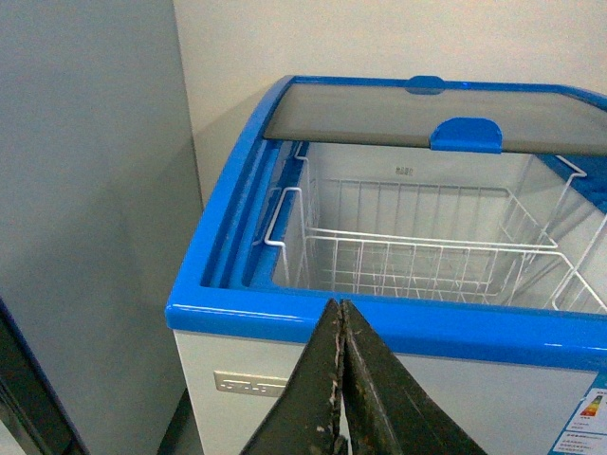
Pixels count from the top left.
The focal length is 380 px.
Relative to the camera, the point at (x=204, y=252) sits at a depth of 0.312 m.
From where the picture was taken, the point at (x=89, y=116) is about 0.532 m away.
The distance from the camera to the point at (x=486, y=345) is 0.248 m.
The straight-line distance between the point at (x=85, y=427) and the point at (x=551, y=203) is 0.812 m.
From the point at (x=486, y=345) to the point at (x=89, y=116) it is 0.563 m.
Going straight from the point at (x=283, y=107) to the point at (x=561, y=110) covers 0.435 m.
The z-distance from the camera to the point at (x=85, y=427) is 0.580 m.
